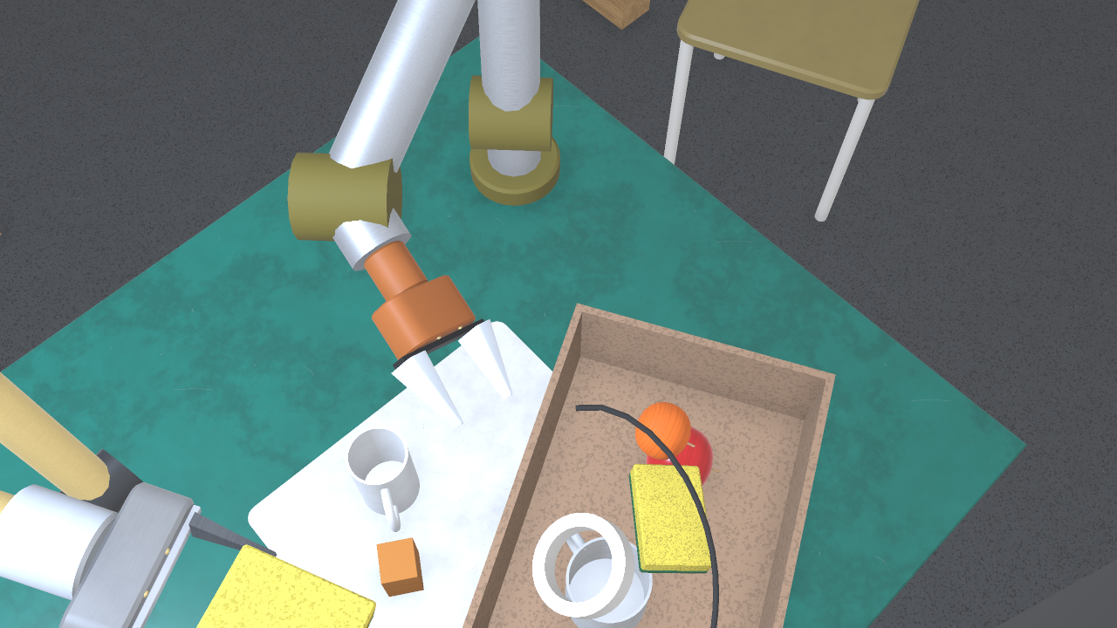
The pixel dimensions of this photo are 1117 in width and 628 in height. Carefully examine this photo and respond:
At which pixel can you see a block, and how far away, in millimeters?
(400, 567), 1103 millimeters

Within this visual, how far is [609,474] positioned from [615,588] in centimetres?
20.9

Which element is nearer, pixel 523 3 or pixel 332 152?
pixel 332 152

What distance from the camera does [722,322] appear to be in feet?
4.301

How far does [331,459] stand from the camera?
4.014 ft

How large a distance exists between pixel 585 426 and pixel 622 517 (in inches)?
4.71

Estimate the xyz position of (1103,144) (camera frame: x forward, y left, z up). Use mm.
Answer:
(2520, -1331, 415)

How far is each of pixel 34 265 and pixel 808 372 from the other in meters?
1.918

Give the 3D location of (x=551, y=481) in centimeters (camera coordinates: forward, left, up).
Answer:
(120.7, 0.9, -19.7)

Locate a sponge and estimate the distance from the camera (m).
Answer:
(668, 520), 1.075 m

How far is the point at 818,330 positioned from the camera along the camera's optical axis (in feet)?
4.283

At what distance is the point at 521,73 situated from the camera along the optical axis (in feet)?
4.053

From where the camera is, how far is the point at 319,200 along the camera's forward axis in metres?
1.053

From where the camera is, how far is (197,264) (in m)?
1.353

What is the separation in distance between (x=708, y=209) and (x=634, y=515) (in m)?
0.480

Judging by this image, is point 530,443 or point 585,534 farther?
point 585,534

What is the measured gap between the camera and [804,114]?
256.4cm

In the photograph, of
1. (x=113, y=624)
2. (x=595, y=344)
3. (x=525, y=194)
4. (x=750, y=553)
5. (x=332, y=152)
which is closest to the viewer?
(x=113, y=624)

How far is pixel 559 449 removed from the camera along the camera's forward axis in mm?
1226
